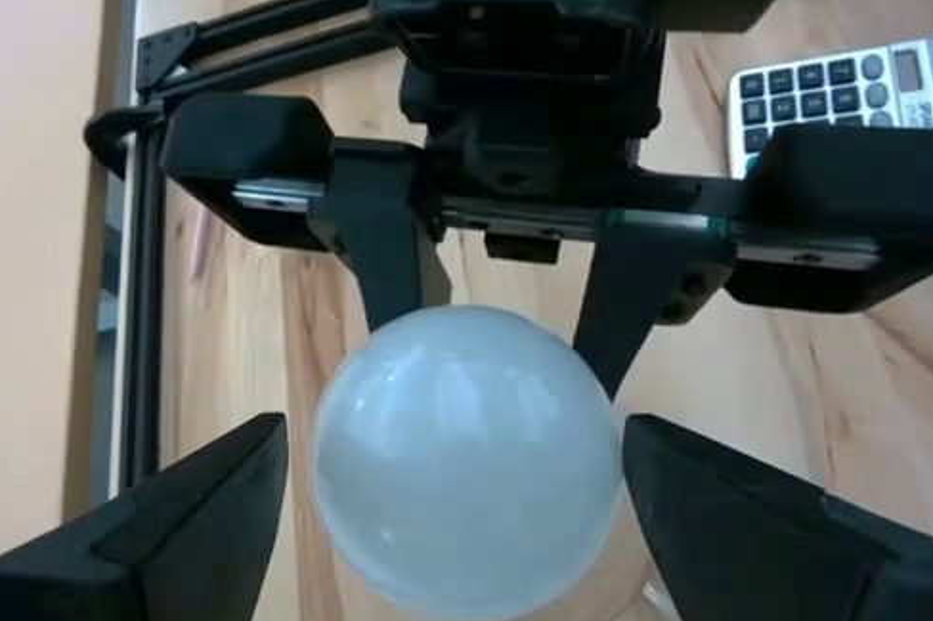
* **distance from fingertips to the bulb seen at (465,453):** 0.4 cm
